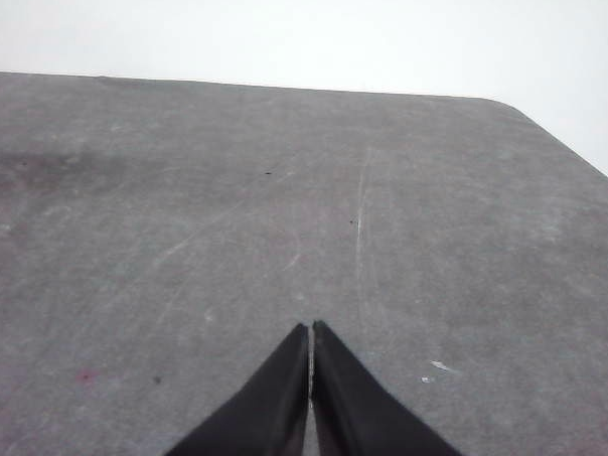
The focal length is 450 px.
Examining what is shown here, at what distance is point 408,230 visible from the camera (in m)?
0.383

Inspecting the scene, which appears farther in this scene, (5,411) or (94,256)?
(94,256)

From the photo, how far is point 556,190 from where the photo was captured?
1.529ft

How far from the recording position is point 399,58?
67.2 centimetres

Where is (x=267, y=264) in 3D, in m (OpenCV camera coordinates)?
(-0.027, 0.026, 0.330)

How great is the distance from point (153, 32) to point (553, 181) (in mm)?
546

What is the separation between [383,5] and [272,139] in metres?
0.274

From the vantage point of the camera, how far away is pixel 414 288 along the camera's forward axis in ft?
1.047

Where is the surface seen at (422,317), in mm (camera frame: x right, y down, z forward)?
(77, 58, 295)

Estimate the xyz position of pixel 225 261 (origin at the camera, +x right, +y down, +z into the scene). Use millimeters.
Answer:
(-56, 24, 329)

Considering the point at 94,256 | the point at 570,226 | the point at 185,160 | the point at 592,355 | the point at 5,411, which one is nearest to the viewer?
the point at 5,411

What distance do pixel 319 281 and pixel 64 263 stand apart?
175 mm

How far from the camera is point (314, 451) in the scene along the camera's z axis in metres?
0.214

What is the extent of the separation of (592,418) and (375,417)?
22.6cm

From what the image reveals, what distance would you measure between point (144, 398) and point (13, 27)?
62.3 cm

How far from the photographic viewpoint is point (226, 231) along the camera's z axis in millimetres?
362

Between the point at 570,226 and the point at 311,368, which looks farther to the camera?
the point at 570,226

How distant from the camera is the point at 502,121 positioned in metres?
0.641

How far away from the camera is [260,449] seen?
68mm

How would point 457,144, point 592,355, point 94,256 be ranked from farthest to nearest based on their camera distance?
point 457,144 → point 94,256 → point 592,355

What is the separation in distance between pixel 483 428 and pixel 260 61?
0.577 m

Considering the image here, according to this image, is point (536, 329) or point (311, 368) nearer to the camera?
point (311, 368)

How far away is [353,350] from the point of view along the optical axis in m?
0.267
